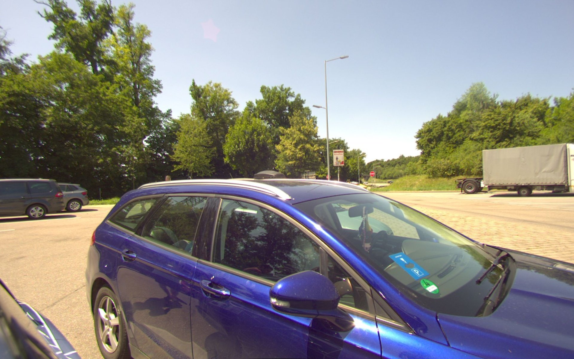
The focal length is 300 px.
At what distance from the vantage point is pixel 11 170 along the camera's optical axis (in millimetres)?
20924

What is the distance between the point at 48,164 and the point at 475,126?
157 ft

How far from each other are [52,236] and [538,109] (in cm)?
5053

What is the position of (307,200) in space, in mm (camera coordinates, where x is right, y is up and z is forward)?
(206, -178, 2513)

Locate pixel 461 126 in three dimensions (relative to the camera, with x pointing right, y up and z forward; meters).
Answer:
(28.75, 8.11, 48.00)

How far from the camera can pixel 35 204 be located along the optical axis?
12.8 meters

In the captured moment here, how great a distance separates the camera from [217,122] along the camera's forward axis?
154 feet

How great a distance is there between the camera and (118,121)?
27.4 metres

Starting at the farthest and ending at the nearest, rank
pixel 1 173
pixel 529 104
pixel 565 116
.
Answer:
pixel 529 104
pixel 565 116
pixel 1 173

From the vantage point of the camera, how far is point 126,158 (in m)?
30.2

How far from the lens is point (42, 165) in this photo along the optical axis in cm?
2427

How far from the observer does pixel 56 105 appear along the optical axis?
82.0 feet

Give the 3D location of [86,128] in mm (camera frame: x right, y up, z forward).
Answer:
(-16165, 4033, 24573)

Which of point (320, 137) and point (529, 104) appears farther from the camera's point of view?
point (529, 104)

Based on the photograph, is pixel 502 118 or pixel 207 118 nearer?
pixel 502 118

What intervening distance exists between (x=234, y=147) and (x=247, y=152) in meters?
1.69

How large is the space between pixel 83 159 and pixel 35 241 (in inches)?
863

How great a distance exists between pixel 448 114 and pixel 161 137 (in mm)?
44548

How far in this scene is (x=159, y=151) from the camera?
37.6m

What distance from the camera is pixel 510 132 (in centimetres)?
3462

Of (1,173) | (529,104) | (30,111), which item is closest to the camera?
(1,173)

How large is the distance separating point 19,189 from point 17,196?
0.30 meters

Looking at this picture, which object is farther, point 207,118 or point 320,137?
point 207,118
